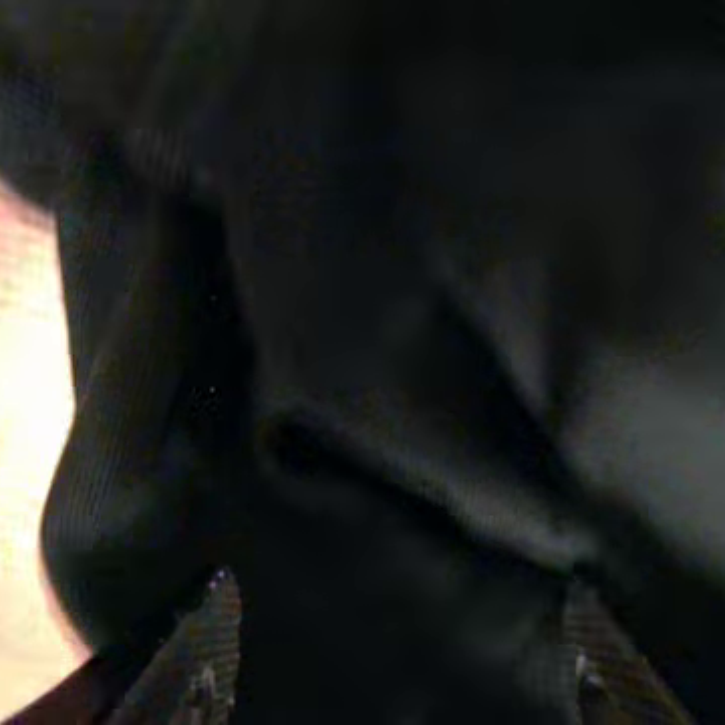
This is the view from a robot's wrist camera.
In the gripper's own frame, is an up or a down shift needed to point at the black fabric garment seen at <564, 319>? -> up
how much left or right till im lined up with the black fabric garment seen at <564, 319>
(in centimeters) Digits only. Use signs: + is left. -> -3.1
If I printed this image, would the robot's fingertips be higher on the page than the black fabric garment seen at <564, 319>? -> no
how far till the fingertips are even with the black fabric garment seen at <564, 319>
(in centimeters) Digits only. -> 3.1
